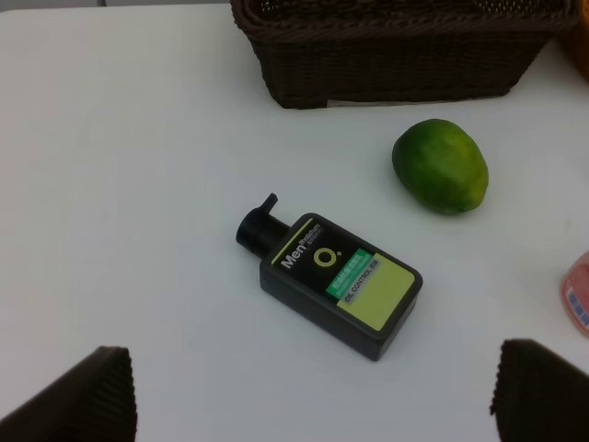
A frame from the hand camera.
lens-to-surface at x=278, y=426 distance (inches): 14.7
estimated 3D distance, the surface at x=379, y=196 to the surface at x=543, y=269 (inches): 5.6
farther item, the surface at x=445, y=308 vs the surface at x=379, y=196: surface at x=379, y=196
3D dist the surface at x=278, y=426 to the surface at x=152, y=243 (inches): 7.0
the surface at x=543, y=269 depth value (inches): 17.7
